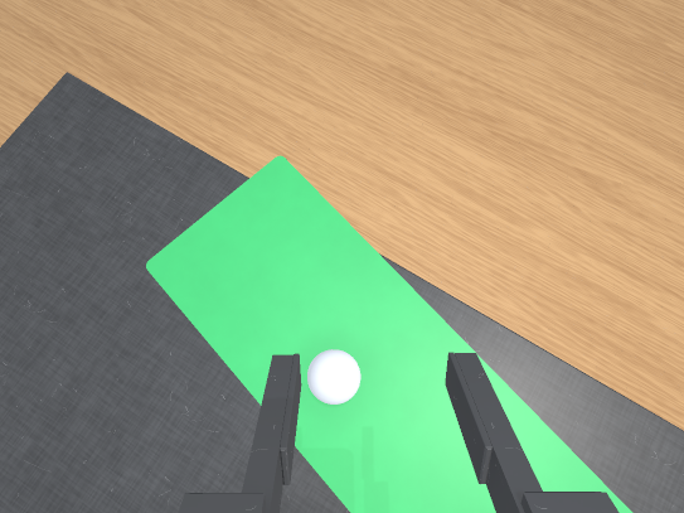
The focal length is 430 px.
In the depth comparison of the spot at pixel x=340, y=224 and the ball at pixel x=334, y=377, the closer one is the ball at pixel x=334, y=377.
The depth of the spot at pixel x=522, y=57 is 1730 millimetres.
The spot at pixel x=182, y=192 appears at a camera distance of 537 millimetres.
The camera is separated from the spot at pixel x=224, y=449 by 460 millimetres.
